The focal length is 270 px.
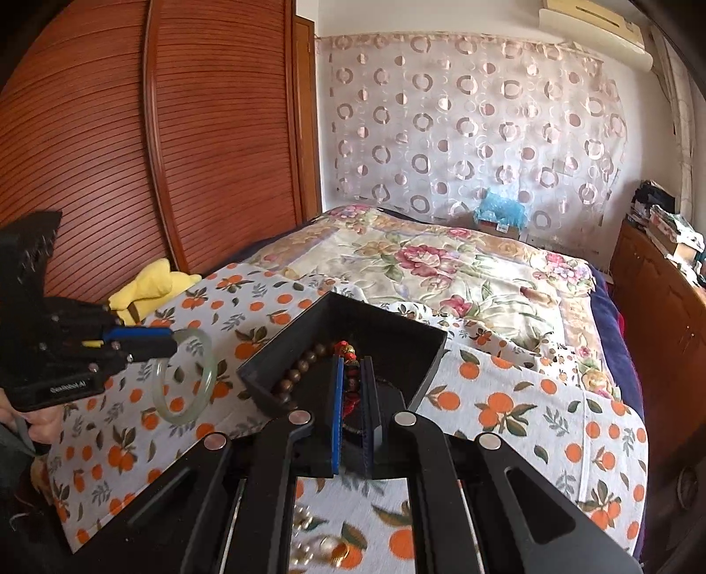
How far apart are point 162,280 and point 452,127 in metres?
1.881

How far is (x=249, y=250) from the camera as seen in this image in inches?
39.94

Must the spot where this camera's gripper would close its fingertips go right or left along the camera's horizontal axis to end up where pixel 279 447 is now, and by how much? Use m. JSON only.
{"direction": "left", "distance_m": 0.021}

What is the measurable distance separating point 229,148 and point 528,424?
3.801ft

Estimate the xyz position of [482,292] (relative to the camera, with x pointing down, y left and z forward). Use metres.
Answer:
(-0.020, -0.444, 0.853)

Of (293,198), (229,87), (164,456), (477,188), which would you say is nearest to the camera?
(164,456)

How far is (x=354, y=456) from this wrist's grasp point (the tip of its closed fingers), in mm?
77

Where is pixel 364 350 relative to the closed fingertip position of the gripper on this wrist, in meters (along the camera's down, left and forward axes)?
(0.016, -0.012, 0.141)

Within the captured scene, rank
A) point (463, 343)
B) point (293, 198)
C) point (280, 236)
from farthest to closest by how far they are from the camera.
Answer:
point (293, 198) > point (280, 236) > point (463, 343)

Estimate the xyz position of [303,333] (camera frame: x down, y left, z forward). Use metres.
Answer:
(0.034, 0.046, 0.258)

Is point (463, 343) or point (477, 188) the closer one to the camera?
point (463, 343)

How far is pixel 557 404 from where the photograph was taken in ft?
0.654

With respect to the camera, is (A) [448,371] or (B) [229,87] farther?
(B) [229,87]

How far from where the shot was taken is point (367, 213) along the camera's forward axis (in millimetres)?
1378

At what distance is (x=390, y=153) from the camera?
6.031 ft

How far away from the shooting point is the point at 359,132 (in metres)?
1.843

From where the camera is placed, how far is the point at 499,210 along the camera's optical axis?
5.312 feet

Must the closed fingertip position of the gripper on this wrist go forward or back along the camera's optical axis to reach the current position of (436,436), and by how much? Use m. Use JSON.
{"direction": "back", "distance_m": 0.060}

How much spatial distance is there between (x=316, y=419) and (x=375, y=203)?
7.236 feet

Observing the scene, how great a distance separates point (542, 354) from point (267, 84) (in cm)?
139.0

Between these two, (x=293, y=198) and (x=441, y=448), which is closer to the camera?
(x=441, y=448)

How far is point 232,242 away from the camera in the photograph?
3.415 ft

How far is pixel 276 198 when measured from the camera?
1.183 metres

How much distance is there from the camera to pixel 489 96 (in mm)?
1256

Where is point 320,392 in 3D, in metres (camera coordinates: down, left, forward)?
(0.033, 0.011, 0.092)

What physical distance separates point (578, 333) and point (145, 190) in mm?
1484

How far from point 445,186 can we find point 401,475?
2.032 metres
